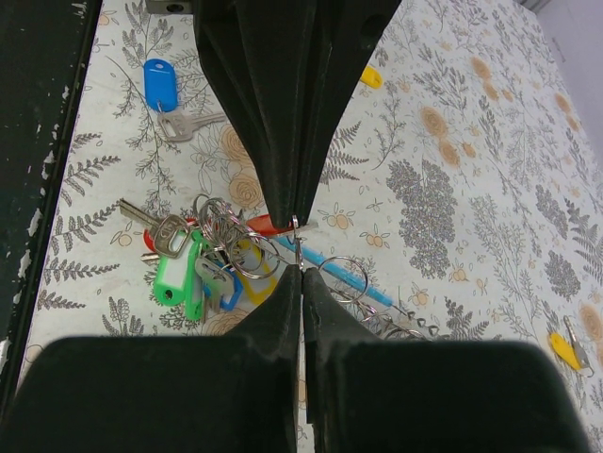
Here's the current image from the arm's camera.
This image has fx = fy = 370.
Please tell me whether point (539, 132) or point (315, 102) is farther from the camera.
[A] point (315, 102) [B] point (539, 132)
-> [B] point (539, 132)
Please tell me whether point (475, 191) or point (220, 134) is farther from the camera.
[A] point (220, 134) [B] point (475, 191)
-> [B] point (475, 191)
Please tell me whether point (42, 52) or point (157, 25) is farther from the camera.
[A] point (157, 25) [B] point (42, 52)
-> [A] point (157, 25)
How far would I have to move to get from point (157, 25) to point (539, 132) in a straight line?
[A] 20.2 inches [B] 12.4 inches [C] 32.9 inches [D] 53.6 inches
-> [A] 20.2 inches
